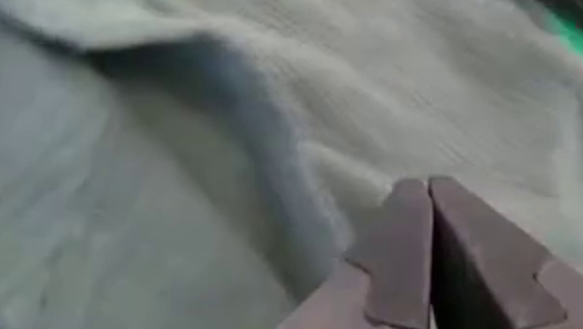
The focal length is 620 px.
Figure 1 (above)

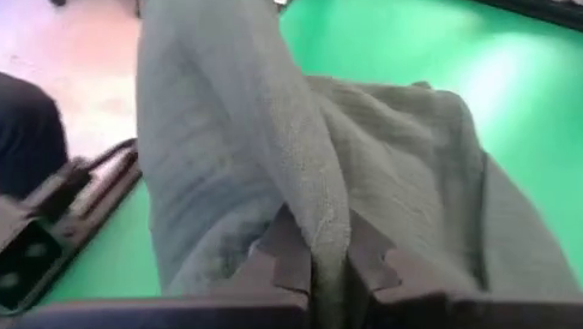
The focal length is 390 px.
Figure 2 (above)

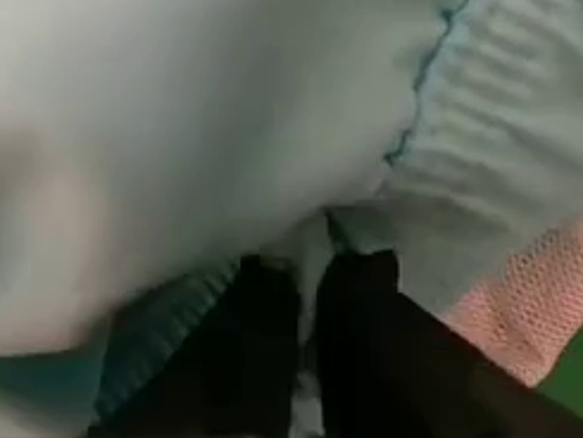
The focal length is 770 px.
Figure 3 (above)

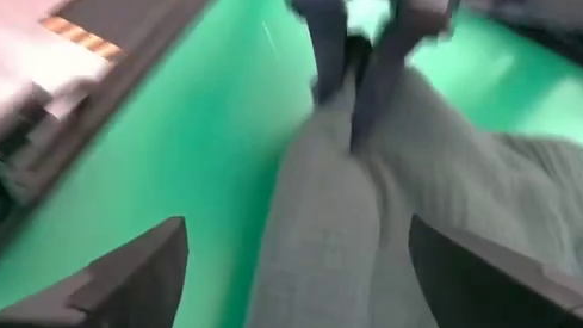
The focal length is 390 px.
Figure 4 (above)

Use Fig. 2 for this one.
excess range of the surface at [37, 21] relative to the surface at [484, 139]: 1274 millimetres
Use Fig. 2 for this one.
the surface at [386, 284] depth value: 63 millimetres
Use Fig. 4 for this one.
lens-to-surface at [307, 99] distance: 271 millimetres
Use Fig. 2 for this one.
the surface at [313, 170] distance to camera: 86 millimetres
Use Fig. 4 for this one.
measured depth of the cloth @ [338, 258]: 169 millimetres
